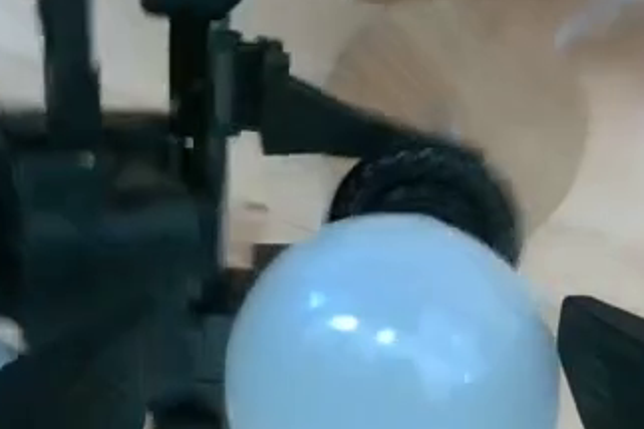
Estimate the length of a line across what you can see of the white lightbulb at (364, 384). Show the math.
Physical size ≈ 5.2 cm
Endpoints: (226, 384), (557, 384)
Size in pixels = 557 − 226 = 331 px
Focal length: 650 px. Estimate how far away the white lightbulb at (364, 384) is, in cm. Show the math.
Depth = focal length × physical size ÷ size in pixels = 650 × 5.2 ÷ 331 = 10.2 cm
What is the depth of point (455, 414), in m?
0.095
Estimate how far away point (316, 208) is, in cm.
41.9
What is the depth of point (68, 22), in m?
0.121
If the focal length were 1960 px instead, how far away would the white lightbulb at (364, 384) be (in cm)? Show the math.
Depth = focal length × physical size ÷ size in pixels = 1960 × 5.2 ÷ 331 = 30.8 cm
